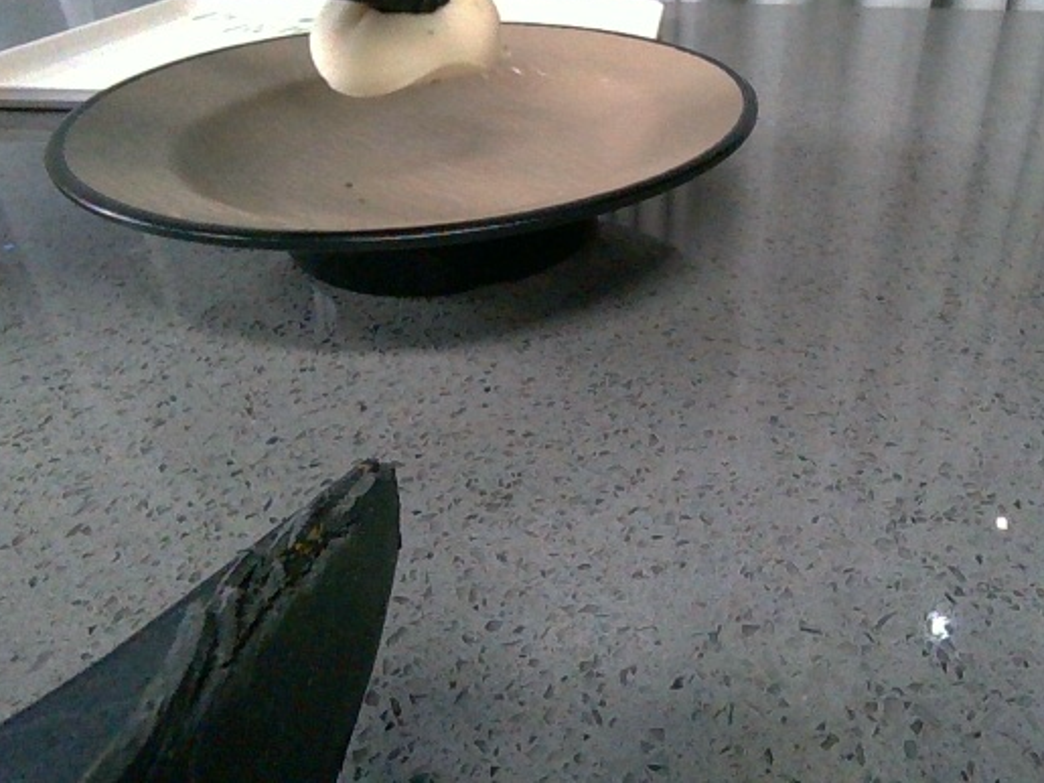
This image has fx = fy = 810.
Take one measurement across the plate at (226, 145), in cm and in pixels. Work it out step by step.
Actual span ≈ 20.3 cm
Opposite edges: (47, 159), (753, 119)
Span in pixels = √((753 − 47)² + (159 − 119)²) = 707 px
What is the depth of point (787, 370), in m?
0.224
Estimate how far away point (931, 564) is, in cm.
16.4
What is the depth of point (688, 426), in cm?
20.2
